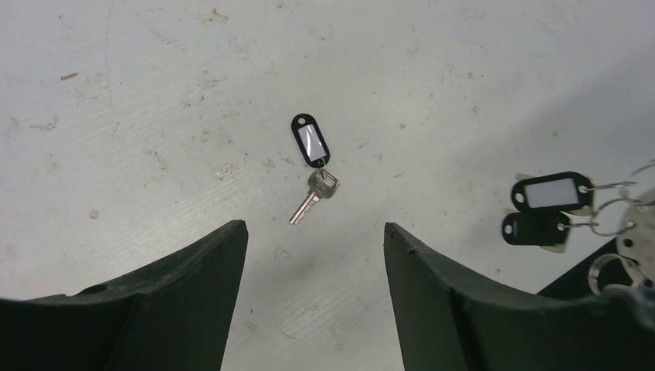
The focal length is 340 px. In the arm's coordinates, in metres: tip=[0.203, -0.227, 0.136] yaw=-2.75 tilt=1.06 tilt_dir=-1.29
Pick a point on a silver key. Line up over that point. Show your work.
Silver key: at (324, 183)
Going straight down, the gripper lands at: (289, 235)
Error right in the image: about 0.027 m
Error up in the image: about 0.043 m
Image right, in the arm's axes = (cos(yaw), sin(yaw)) = (cos(-2.75), sin(-2.75)) = (-0.924, -0.382)
Image up, in the arm's axes = (-sin(yaw), cos(yaw)) = (0.382, -0.924)
Move = error right * image right + error up * image up = 0.027 * (-0.924, -0.382) + 0.043 * (0.382, -0.924) = (-0.009, -0.050) m
New position = tip + move = (0.203, -0.227) + (-0.009, -0.050) = (0.194, -0.277) m
Length of the move = sqrt((-0.009)^2 + (-0.050)^2) = 0.051 m
Lined up already (within 0.02 m)? 0.051 >= 0.02, so no
